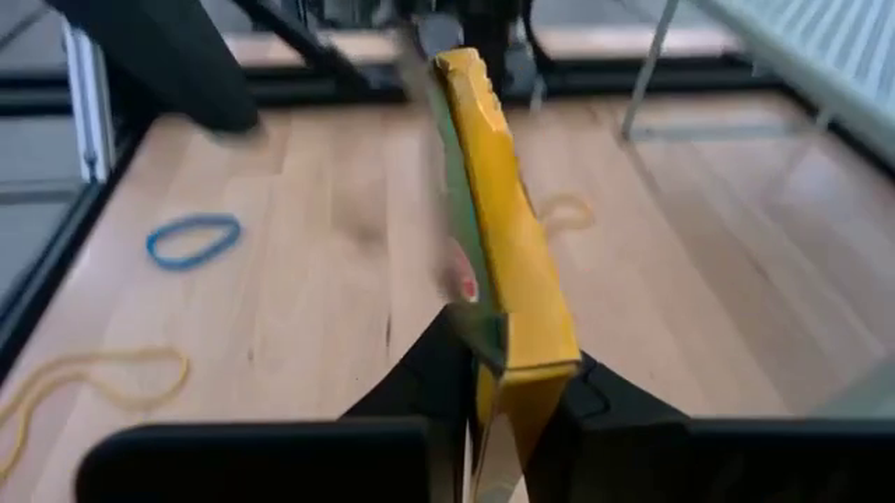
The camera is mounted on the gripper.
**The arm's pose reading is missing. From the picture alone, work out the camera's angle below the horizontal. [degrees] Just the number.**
48

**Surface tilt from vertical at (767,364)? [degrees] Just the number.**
90

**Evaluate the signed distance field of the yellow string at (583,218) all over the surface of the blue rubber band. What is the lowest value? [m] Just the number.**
0.243

